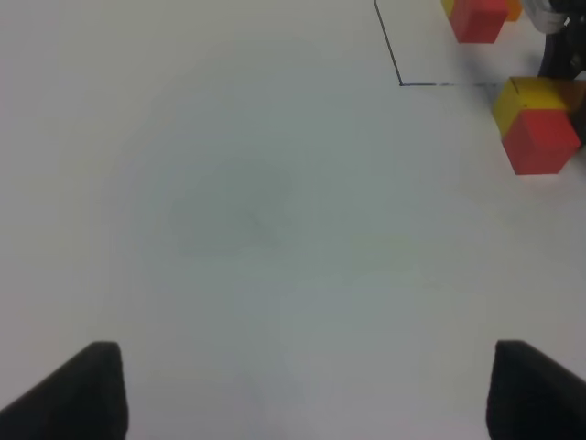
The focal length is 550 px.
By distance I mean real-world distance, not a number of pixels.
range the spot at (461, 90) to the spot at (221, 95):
22.5 cm
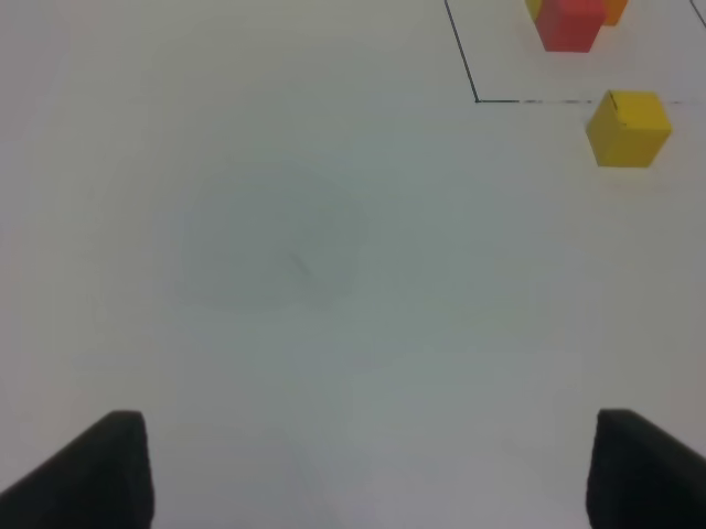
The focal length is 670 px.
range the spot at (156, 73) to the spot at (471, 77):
24.4 cm
